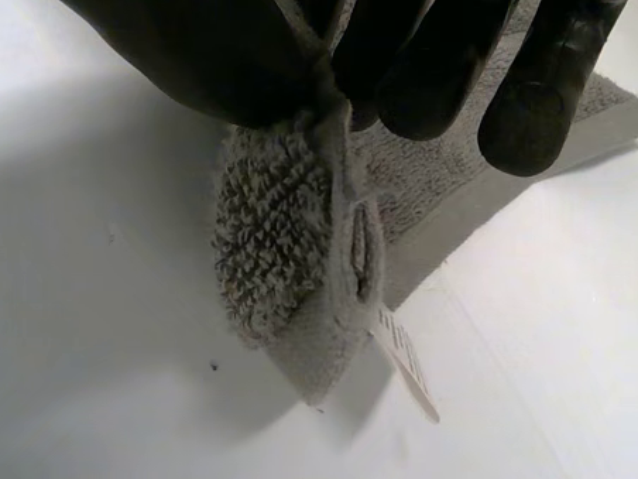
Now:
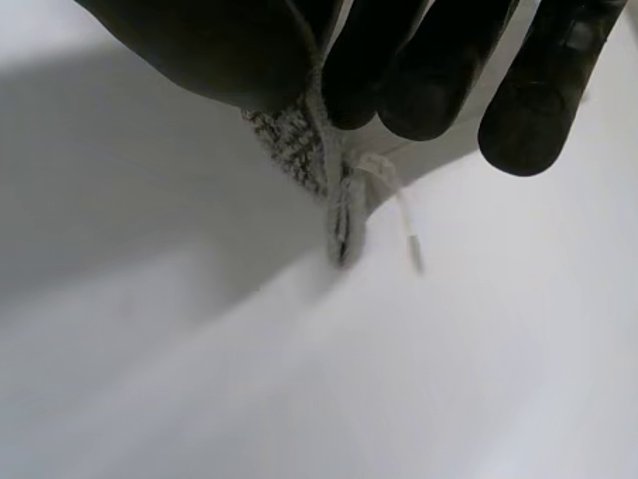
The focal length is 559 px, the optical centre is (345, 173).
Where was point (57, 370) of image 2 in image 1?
out of view
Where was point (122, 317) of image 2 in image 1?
[398, 460]
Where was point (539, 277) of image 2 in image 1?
out of view
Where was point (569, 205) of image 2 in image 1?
out of view
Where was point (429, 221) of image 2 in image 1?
[627, 310]
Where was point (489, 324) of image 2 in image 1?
out of view
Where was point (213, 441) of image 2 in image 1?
out of view
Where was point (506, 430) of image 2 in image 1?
out of view
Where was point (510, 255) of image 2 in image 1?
out of view
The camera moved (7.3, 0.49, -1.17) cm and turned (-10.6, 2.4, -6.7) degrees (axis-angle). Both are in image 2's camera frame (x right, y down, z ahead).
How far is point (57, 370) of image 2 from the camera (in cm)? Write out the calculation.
Match in image 1: out of view, so can't triangulate
Depth ~ 16.5 cm
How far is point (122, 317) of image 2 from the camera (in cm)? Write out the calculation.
Match in image 1: (398, 460)
Lens distortion: small
With the camera's turn undone = (398, 460) rotated by (10.6, -2.4, 6.7) degrees = (346, 342)
Disparity in x = 346 - 122 = 224 px
Pixels from centre = 346 - 345 = 1 px
Depth = (focal length * move right - pixels from centre * move ahead) / disparity = (559 * 7.3 - 1 * (-1.17)) / 224 = (4080.7 - (-1.17)) / 224 = 4081.87 / 224 = 18.2 cm
